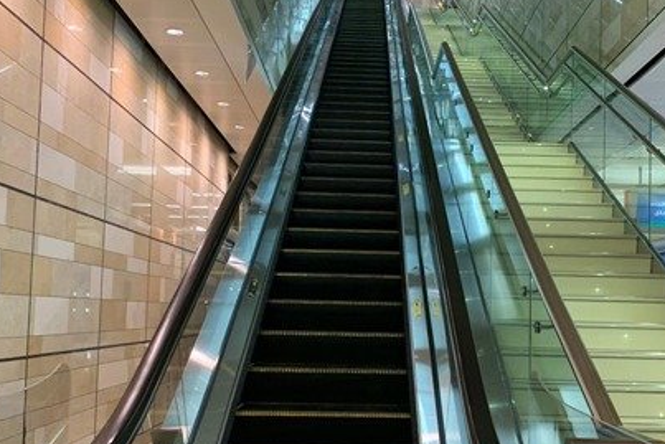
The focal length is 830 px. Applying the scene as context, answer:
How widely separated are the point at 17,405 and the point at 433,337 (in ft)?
7.91

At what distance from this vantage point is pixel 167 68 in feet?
31.4

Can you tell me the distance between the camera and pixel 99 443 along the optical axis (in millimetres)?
2492

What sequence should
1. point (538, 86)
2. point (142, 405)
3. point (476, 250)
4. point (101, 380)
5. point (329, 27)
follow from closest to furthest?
1. point (142, 405)
2. point (476, 250)
3. point (101, 380)
4. point (538, 86)
5. point (329, 27)

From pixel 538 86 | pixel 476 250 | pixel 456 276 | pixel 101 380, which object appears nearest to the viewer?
pixel 456 276

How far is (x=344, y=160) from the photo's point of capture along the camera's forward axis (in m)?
7.79

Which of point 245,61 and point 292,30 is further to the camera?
point 292,30

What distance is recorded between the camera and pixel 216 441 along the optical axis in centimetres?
381

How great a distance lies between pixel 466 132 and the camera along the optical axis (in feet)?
21.8

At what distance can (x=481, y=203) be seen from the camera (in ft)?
16.1

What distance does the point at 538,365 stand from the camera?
3055mm

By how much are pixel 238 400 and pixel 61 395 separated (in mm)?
2215

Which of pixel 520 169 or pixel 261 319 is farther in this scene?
pixel 520 169

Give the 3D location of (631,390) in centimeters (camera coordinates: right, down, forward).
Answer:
(159, 90, 435)

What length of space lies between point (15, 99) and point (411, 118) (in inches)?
142

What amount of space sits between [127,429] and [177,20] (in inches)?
233

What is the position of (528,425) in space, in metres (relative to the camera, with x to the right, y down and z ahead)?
(0.67, 0.69, 2.79)

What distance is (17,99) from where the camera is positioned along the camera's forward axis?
5739 millimetres

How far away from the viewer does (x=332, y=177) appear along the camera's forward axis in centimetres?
728

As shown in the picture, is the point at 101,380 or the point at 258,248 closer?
the point at 258,248

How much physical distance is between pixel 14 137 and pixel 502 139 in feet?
17.0

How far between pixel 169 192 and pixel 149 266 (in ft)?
4.37

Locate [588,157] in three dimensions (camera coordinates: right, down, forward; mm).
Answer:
(2334, -588, 7501)
